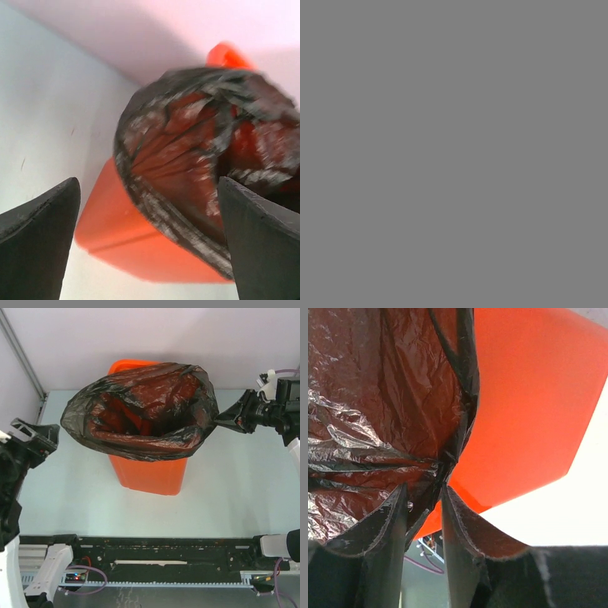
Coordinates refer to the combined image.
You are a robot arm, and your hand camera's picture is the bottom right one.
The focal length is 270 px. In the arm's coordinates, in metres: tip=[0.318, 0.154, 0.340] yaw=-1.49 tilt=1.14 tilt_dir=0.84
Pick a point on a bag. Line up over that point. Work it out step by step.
Bag: at (346, 401)
Going straight down, the gripper lands at: (423, 488)
Error right in the image ≈ -0.010 m
Error up in the image ≈ 0.047 m
Image right, in the arm's axes = (cos(yaw), sin(yaw)) = (cos(-1.49), sin(-1.49)) = (0.081, -0.997)
Image up, in the arm's axes = (-sin(yaw), cos(yaw)) = (0.997, 0.081)
Move = error right × image right + error up × image up = -0.010 × (0.081, -0.997) + 0.047 × (0.997, 0.081) = (0.046, 0.014) m
New position = tip + move = (0.318, 0.154) + (0.046, 0.014) = (0.364, 0.168) m
Distance to move = √(0.046² + 0.014²) = 0.048 m
Lined up to begin with (within 0.02 m)? 0.048 ≥ 0.02, so no
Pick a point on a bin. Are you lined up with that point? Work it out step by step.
Bin: at (534, 401)
Going straight down, the gripper lands at: (423, 488)
Error right in the image ≈ -0.054 m (measured in the arm's xy plane; from this camera angle, the point appears right of the landing spot)
Error up in the image ≈ 0.053 m
Image right, in the arm's axes = (cos(yaw), sin(yaw)) = (cos(-1.49), sin(-1.49)) = (0.081, -0.997)
Image up, in the arm's axes = (-sin(yaw), cos(yaw)) = (0.997, 0.081)
Move = error right × image right + error up × image up = -0.054 × (0.081, -0.997) + 0.053 × (0.997, 0.081) = (0.048, 0.058) m
New position = tip + move = (0.318, 0.154) + (0.048, 0.058) = (0.366, 0.212) m
Distance to move = √(0.048² + 0.058²) = 0.075 m
Lined up (within 0.02 m)? 0.075 ≥ 0.02, so no
